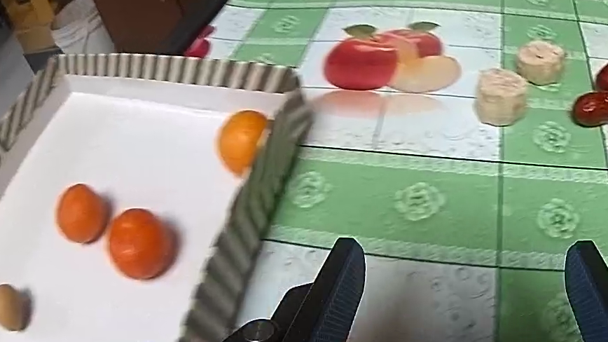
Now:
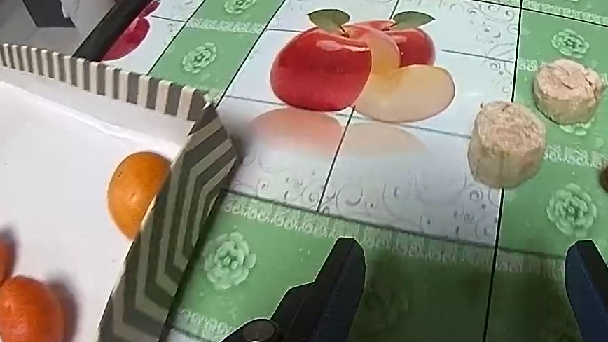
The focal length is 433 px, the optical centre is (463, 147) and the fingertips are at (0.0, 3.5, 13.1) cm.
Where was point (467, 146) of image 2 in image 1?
[473, 102]
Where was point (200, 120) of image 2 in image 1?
[291, 88]
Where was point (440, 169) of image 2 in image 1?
[456, 117]
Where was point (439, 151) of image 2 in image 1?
[454, 107]
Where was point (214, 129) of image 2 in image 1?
[298, 95]
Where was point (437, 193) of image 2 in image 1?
[456, 132]
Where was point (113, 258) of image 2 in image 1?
[220, 191]
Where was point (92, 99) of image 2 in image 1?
[183, 89]
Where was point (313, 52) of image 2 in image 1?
[353, 53]
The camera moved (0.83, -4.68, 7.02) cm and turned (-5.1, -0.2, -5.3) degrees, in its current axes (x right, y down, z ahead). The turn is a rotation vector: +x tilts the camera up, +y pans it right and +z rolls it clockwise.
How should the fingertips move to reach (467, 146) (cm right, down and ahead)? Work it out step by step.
Match in image 1: (473, 102)
Lens distortion: small
Corrected for the turn = (473, 102) rotated by (5.1, 0.2, 5.3) degrees = (481, 64)
Parallax in y = 64 − 146 = -82 px
Pixels from centre = 64 − 147 = -83 px
Depth = (focal length × move down − pixels from centre × move ahead) ÷ parallax = (433 × (-4.68) − (-83) × 7.02) ÷ (-82) = (-2026.44 − (-582.66)) ÷ (-82) = -1443.78 ÷ (-82) = 17.6 cm
Right of the camera = (x − centre x) × depth ÷ focal length = (467 − 463) × 17.6 ÷ 433 = 0.2 cm
Down from the camera = (y − centre y) × depth ÷ focal length = (146 − 147) × 17.6 ÷ 433 = 0.0 cm
Offset = (right, down, depth) − fingertips = (0.2, 0.0, 17.6) − (0.0, 3.5, 13.1) = (0.2, -3.5, 4.5) cm
If I closed now, would that point be between the fingertips? no
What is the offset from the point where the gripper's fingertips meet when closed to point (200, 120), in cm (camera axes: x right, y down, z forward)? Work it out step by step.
Match in image 1: (291, 88)
Lens distortion: too large to triangulate
Depth by eye ≈ 12.4 cm
Right of the camera ≈ -8.7 cm
Down from the camera ≈ -0.9 cm
Offset = (right, down, depth) − fingertips = (-8.7, -0.9, 12.4) − (0.0, 3.5, 13.1) = (-8.7, -4.4, -0.7) cm
If I closed now, would that point be between the fingertips? no
